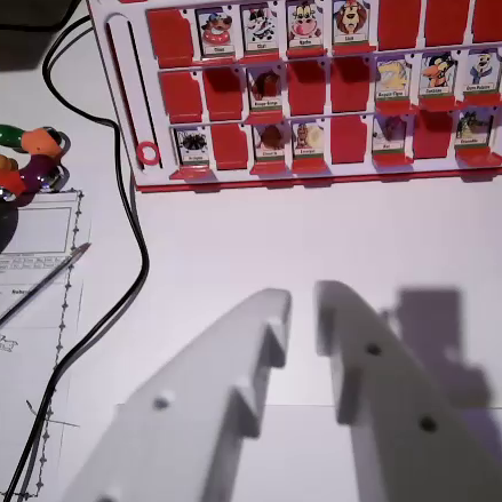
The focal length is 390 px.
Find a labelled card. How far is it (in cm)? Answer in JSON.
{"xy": [214, 20], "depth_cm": 27.3}
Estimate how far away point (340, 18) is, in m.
0.270
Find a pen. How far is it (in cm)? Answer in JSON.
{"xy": [18, 305], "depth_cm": 32.9}
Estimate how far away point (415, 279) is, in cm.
30.5
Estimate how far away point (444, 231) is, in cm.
31.3
